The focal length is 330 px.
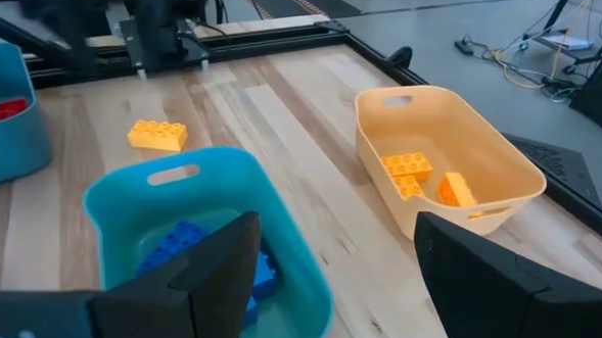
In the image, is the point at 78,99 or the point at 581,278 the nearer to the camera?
the point at 581,278

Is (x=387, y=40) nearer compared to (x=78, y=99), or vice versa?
(x=78, y=99)

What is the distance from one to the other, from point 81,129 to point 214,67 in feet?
0.801

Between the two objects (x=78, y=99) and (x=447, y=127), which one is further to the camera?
(x=78, y=99)

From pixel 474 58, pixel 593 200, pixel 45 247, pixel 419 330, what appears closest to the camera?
pixel 419 330

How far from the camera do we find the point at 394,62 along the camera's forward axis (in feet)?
2.037

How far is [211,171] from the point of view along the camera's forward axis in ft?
1.072

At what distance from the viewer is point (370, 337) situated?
0.902ft

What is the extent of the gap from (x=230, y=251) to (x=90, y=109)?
1.678ft

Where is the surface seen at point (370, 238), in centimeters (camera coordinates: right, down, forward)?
(7.4, 7.4, 35.0)

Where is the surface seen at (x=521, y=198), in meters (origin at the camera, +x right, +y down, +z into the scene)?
(0.202, 0.027, 0.295)

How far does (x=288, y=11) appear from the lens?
3358 millimetres

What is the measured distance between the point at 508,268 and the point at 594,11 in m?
4.601

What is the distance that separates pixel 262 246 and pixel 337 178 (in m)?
0.150

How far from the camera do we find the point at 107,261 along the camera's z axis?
0.258 meters

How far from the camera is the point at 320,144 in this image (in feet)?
1.509

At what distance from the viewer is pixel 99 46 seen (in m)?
0.603

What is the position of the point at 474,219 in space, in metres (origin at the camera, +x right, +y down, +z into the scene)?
(0.165, 0.048, 0.308)

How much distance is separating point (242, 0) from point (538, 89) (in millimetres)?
2887

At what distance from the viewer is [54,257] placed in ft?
1.017

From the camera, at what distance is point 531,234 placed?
36.7 centimetres

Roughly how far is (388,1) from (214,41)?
151.60 inches

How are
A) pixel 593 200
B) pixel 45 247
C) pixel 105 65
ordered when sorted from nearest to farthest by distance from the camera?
pixel 45 247
pixel 593 200
pixel 105 65
